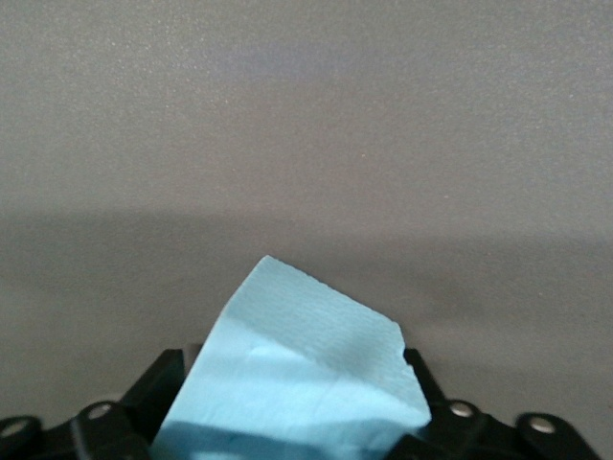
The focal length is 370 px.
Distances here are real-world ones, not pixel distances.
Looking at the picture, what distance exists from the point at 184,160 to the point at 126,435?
9.2 centimetres

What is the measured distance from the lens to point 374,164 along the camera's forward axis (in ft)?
0.446

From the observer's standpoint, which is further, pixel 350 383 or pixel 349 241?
pixel 349 241

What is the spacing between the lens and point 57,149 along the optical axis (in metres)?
0.142

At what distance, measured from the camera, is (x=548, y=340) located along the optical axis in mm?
144

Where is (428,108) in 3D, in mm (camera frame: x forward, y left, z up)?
(131, -43, 44)

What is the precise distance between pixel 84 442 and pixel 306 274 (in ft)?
0.277

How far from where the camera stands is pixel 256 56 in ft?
0.432

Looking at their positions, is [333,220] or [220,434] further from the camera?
[333,220]

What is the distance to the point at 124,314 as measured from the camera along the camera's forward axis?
0.501ft

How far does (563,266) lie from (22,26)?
0.219m

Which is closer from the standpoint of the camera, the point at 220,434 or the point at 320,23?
the point at 220,434

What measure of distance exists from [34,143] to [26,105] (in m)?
0.014

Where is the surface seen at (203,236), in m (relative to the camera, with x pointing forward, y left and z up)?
(0.145, 0.041, -0.002)

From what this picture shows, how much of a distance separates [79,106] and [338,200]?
4.11 inches

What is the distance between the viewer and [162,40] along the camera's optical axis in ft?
0.436

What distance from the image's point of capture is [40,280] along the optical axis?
0.500ft

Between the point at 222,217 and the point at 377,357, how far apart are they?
0.076 m

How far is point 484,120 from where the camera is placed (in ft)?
0.429

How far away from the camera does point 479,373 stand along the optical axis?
0.485 feet

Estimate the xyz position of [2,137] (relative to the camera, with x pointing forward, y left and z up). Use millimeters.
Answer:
(143, 119, 37)
